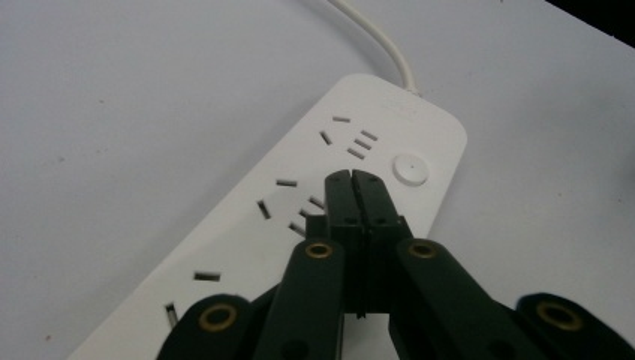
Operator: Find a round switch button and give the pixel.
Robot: 411,167
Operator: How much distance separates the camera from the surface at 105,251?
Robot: 12.5 cm
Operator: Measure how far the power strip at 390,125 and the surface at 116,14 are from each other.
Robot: 19.5 cm
